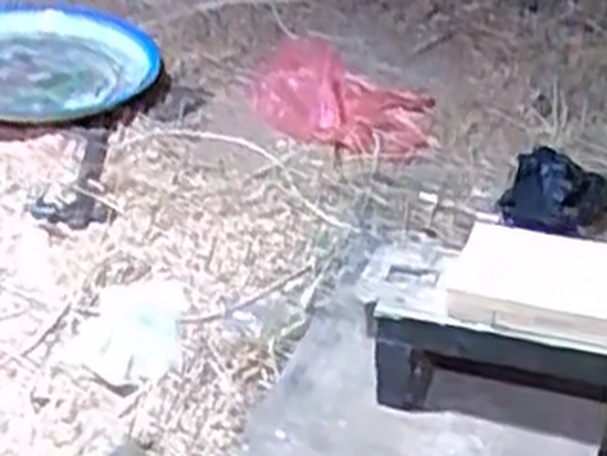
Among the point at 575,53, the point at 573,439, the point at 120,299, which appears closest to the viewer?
the point at 573,439

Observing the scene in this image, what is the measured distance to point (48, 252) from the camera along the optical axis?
1380 millimetres

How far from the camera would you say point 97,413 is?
1.167m

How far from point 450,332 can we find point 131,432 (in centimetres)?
36.1

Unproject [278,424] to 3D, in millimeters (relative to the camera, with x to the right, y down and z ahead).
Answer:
(-26, 211, 1154)

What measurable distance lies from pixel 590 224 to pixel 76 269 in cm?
67.8

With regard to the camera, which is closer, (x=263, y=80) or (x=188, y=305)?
(x=188, y=305)

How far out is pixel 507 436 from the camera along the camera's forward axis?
1132mm

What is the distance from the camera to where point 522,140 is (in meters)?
1.583

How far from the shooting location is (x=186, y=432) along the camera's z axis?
1168 millimetres

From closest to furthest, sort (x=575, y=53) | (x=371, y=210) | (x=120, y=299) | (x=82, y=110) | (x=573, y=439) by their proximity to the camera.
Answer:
(x=573, y=439) < (x=120, y=299) < (x=371, y=210) < (x=82, y=110) < (x=575, y=53)

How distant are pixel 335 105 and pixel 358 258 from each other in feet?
1.028

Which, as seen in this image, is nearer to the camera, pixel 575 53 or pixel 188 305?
pixel 188 305

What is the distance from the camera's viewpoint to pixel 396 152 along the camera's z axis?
64.22 inches

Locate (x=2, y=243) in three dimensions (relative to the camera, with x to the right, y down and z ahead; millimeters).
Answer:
(-384, 20, 1404)

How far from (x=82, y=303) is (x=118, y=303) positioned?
4.4cm

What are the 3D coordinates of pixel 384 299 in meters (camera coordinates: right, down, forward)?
(0.083, 0.074, 1.102)

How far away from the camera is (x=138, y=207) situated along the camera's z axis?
1.486 meters

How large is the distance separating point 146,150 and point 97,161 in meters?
0.077

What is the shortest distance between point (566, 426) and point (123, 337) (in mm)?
503

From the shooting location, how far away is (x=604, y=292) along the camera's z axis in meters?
1.033

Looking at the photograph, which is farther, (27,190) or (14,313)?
(27,190)

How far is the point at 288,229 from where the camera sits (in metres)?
1.432
